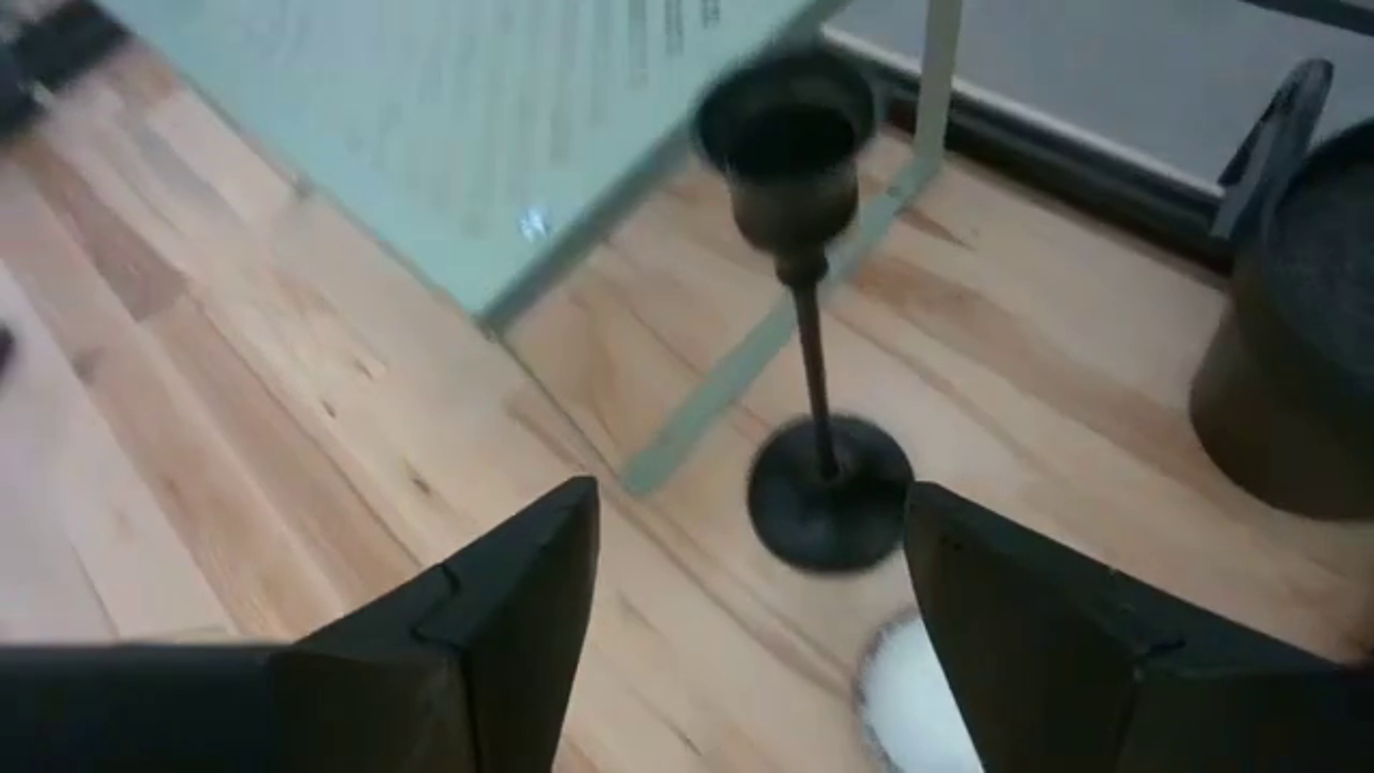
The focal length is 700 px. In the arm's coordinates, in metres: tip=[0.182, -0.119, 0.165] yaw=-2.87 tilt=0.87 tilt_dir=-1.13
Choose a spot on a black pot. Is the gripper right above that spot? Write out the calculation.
Black pot: at (1284, 376)
Where the gripper would land: (806, 658)
Offset right in the image ≈ 0.147 m
Offset up in the image ≈ 0.065 m
Image right, in the arm's axes = (cos(yaw), sin(yaw)) = (cos(-2.87), sin(-2.87)) = (-0.963, -0.268)
Image up, in the arm's axes = (-sin(yaw), cos(yaw)) = (0.268, -0.963)
Move = offset right · image right + offset up · image up = 0.147 · (-0.963, -0.268) + 0.065 · (0.268, -0.963) = (-0.124, -0.102) m
New position = tip + move = (0.182, -0.119) + (-0.124, -0.102) = (0.058, -0.221) m
Length of the move = √((-0.124)² + (-0.102)²) = 0.161 m
Lined up (within 0.02 m)? 0.161 ≥ 0.02, so no
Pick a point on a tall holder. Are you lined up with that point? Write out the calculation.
Tall holder: at (842, 524)
Where the gripper would land: (806, 658)
Offset right in the image ≈ 0.018 m
Offset up in the image ≈ 0.049 m
Image right, in the arm's axes = (cos(yaw), sin(yaw)) = (cos(-2.87), sin(-2.87)) = (-0.963, -0.268)
Image up, in the arm's axes = (-sin(yaw), cos(yaw)) = (0.268, -0.963)
Move = offset right · image right + offset up · image up = 0.018 · (-0.963, -0.268) + 0.049 · (0.268, -0.963) = (-0.004, -0.052) m
New position = tip + move = (0.182, -0.119) + (-0.004, -0.052) = (0.178, -0.171) m
Length of the move = √((-0.004)² + (-0.052)²) = 0.052 m
Lined up (within 0.02 m)? 0.052 ≥ 0.02, so no
